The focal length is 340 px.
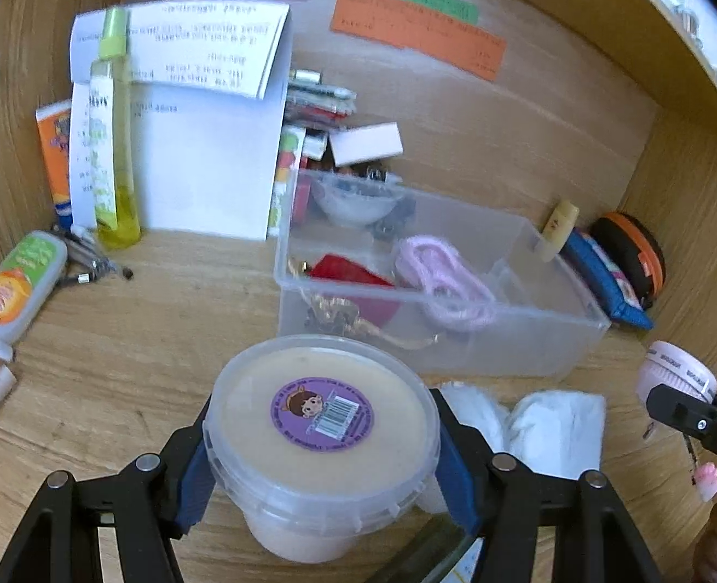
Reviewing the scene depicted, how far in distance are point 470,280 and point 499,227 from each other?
8.7 cm

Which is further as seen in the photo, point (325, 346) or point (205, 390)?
point (205, 390)

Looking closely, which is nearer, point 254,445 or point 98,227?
point 254,445

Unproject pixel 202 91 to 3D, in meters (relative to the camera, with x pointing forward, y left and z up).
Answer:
(0.219, 0.123, 0.166)

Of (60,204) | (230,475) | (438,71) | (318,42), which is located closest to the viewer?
(230,475)

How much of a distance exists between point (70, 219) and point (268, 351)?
0.307m

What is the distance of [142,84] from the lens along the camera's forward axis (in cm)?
20.1

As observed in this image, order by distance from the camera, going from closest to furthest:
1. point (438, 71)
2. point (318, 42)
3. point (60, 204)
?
point (60, 204)
point (318, 42)
point (438, 71)

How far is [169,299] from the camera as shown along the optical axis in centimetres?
22.4

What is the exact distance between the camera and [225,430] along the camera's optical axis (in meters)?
0.074

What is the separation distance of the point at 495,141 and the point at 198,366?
0.428m

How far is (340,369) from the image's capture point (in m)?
0.103

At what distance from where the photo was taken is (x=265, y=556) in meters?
0.117

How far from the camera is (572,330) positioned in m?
0.215

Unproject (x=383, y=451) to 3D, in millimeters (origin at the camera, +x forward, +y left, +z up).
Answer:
(80, -7, -41)

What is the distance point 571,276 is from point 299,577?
30.5cm

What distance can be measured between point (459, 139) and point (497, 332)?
0.949 ft

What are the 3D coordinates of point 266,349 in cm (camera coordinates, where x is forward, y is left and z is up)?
(10.3, 2.9, -1.8)

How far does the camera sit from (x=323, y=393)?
94 millimetres

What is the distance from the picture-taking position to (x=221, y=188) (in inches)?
10.89

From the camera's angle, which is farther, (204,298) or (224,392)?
(204,298)

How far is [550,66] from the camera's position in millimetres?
319

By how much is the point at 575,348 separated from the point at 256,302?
0.855 feet
